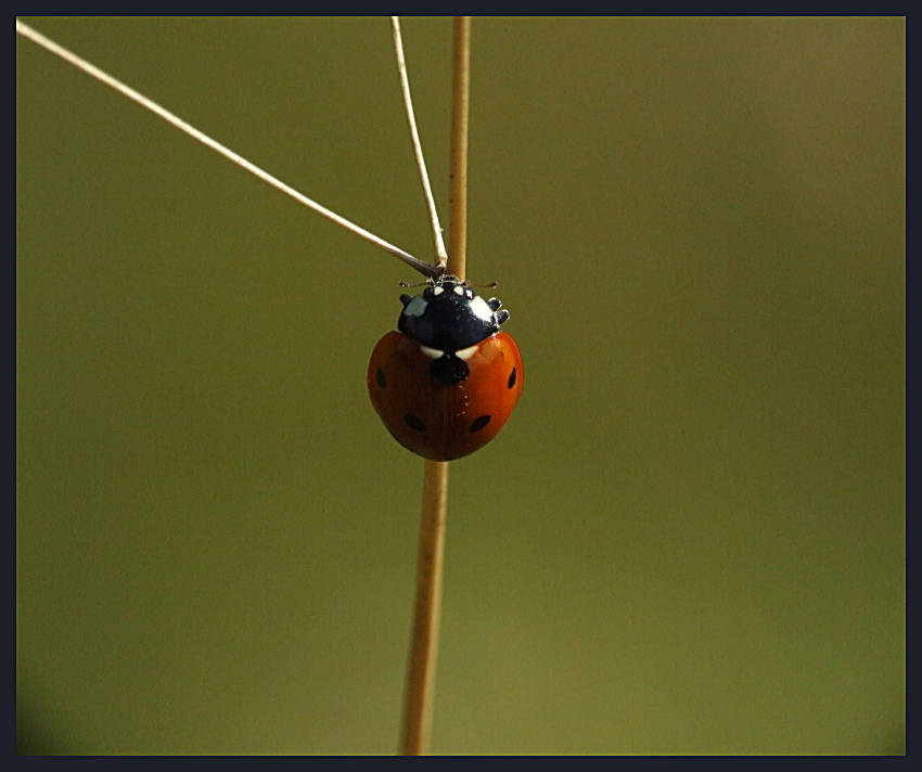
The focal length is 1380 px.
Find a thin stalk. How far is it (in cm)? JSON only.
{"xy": [439, 472], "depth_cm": 5.0}
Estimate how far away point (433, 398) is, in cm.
5.5
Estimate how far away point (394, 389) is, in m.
0.056
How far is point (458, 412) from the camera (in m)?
0.055
